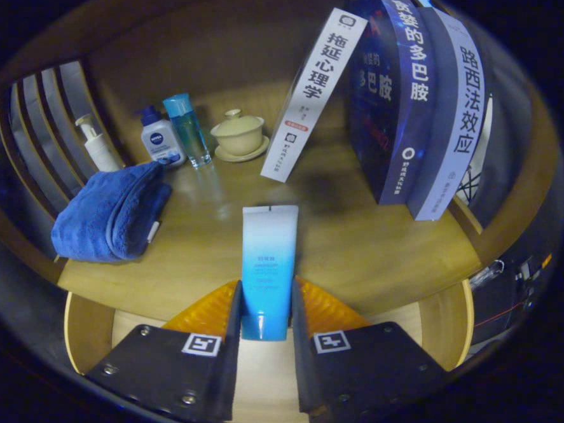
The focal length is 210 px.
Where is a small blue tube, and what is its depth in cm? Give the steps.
Pixel: (269, 221)
Edges: (242, 272), (293, 273)
Size in pixels = sqrt((293 - 242)^2 + (273 - 272)^2) = 51 px
Actual size ≈ 3.3 cm
Depth = focal length * actual size / size in pixels = 210 * 3.3 / 51 = 13.6 cm
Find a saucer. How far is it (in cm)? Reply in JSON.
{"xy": [221, 154], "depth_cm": 31.1}
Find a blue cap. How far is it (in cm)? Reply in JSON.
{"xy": [176, 104], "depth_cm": 24.2}
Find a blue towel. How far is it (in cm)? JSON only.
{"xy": [102, 224], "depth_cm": 16.8}
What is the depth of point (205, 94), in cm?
31.0
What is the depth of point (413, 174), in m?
0.162
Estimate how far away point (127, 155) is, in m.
0.392
